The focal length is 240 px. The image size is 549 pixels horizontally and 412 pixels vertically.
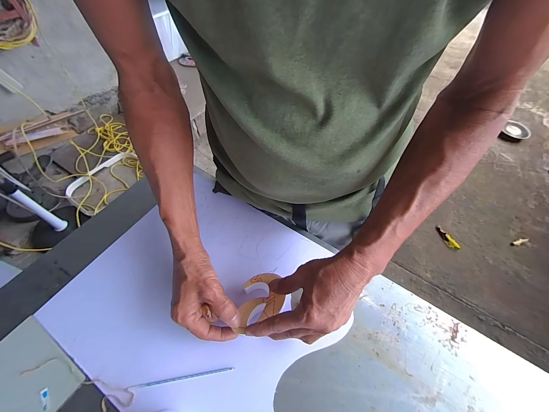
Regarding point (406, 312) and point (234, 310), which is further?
point (406, 312)

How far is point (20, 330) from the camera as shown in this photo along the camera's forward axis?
1.136 ft

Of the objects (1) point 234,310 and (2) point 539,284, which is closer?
(1) point 234,310

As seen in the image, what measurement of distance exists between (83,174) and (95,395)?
1.53 metres

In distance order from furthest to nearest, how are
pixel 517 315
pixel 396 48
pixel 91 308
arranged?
pixel 517 315, pixel 91 308, pixel 396 48

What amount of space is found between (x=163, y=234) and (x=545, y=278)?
181.1 cm

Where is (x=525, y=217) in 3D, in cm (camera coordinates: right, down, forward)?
(150.2, 6.9, 141.8)

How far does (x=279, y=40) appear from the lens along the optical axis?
0.18 meters

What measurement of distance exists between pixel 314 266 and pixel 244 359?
0.17 m

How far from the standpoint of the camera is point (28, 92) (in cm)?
132.6

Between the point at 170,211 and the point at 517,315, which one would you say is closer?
the point at 170,211

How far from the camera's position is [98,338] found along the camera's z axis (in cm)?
34.8

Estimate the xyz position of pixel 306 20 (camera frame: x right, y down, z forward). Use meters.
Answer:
(0.024, -0.137, 0.175)

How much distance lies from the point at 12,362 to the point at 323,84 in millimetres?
531

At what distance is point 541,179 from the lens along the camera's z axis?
1.59 meters

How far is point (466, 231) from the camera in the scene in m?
1.36

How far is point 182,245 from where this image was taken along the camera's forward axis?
12.69 inches

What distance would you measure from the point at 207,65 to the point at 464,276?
1494 millimetres

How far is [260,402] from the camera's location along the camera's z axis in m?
0.31

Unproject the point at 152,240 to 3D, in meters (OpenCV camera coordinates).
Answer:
(-0.222, 0.063, 0.432)

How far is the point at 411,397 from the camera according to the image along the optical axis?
0.32 metres

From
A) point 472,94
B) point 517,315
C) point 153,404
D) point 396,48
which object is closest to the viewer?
point 396,48

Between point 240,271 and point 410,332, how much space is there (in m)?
0.28
